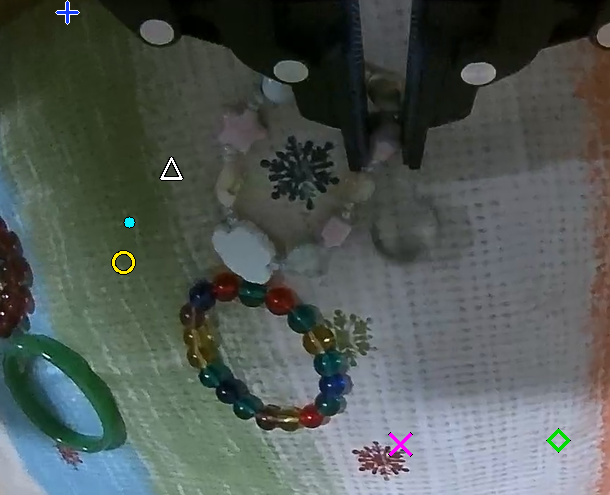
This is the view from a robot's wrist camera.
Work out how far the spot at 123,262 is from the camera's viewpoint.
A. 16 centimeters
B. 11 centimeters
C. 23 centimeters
A.
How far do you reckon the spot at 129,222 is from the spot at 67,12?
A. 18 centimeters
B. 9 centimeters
B.
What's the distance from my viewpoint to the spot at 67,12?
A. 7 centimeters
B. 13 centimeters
B.
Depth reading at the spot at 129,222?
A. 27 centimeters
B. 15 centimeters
B.
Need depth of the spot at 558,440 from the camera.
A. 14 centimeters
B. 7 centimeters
A.
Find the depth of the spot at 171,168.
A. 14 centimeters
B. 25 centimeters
A.
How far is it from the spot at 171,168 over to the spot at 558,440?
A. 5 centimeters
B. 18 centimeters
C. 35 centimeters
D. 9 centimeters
B.
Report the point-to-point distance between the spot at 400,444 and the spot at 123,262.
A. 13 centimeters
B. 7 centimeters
A.
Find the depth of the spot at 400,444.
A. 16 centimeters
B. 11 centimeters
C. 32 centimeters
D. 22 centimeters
A.
